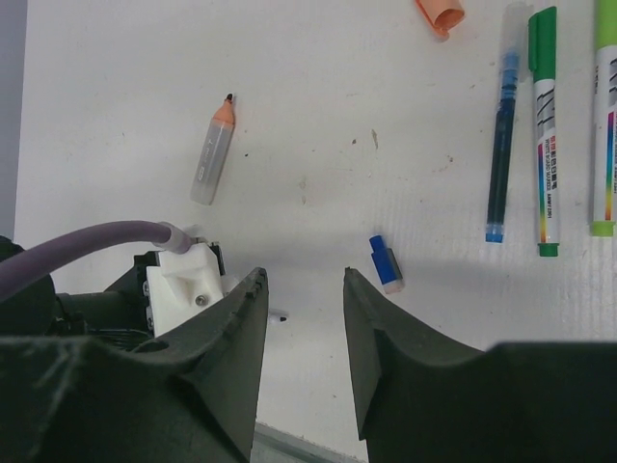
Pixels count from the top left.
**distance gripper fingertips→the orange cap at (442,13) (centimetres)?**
20.2

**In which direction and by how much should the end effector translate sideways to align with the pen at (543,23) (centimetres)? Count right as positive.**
13.3

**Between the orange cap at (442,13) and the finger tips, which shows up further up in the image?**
the orange cap at (442,13)

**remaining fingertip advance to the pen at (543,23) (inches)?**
5.7

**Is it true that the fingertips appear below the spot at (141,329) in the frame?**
no

